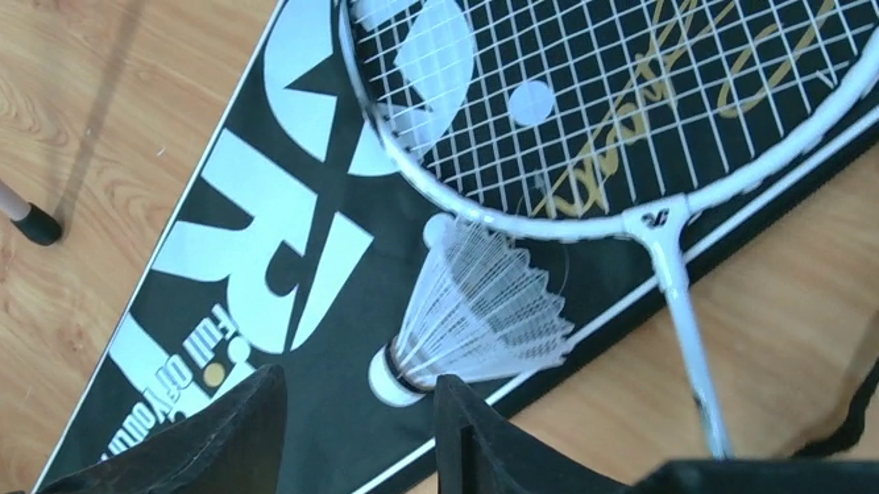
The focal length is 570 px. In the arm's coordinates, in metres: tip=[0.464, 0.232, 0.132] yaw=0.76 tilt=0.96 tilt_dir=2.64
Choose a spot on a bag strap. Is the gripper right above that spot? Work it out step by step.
Bag strap: at (841, 440)
Where the gripper would land: (469, 356)
Error right in the image ≈ 0.132 m
Error up in the image ≈ -0.026 m
Image right, in the arm's axes = (cos(yaw), sin(yaw)) = (cos(0.76), sin(0.76)) = (0.725, 0.689)
Image up, in the arm's axes = (-sin(yaw), cos(yaw)) = (-0.689, 0.725)
Move = error right × image right + error up × image up = 0.132 × (0.725, 0.689) + (-0.026) × (-0.689, 0.725) = (0.114, 0.072) m
Target = tip + move = (0.464, 0.232) + (0.114, 0.072) = (0.578, 0.304) m
Distance to move = √(0.114² + 0.072²) = 0.135 m
Lined up (within 0.02 m)? 0.135 ≥ 0.02, so no
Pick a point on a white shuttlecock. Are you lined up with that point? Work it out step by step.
White shuttlecock: at (485, 329)
Where the gripper would land: (469, 356)
Error right in the image ≈ 0.022 m
Error up in the image ≈ 0.013 m
Image right, in the arm's axes = (cos(yaw), sin(yaw)) = (cos(0.76), sin(0.76)) = (0.725, 0.689)
Image up, in the arm's axes = (-sin(yaw), cos(yaw)) = (-0.689, 0.725)
Move = error right × image right + error up × image up = 0.022 × (0.725, 0.689) + 0.013 × (-0.689, 0.725) = (0.007, 0.025) m
Target = tip + move = (0.464, 0.232) + (0.007, 0.025) = (0.471, 0.257) m
Distance to move = √(0.007² + 0.025²) = 0.026 m
Lined up (within 0.02 m)? 0.026 ≥ 0.02, so no
